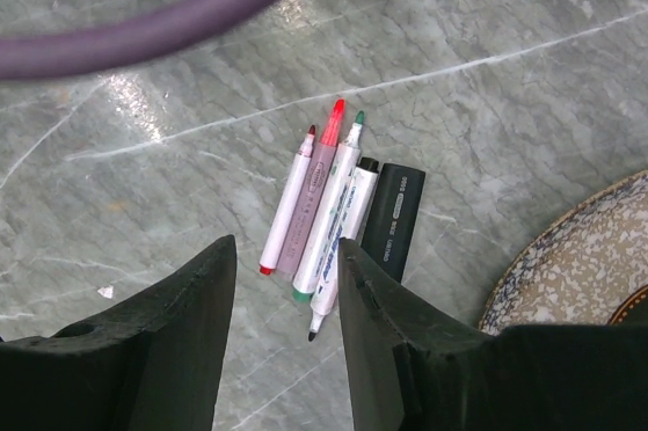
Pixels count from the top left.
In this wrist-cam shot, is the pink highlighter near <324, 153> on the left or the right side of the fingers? right
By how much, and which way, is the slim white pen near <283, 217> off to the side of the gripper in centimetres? left 0.5
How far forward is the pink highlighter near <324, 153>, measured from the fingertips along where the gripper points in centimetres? 9.3
